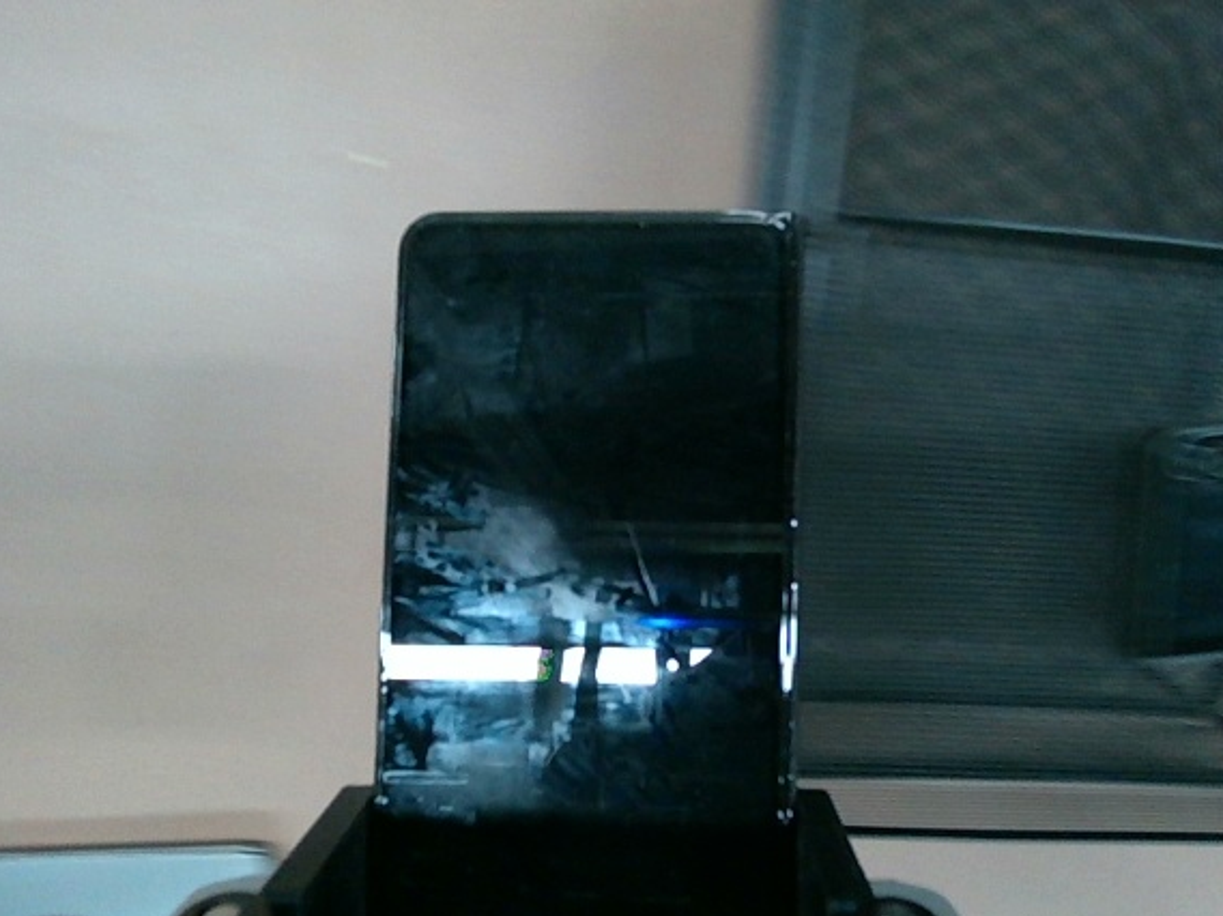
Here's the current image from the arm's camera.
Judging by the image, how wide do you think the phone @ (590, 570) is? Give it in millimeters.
roughly 69 mm

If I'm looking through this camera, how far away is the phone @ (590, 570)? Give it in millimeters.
roughly 140 mm

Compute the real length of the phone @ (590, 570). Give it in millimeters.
roughly 104 mm

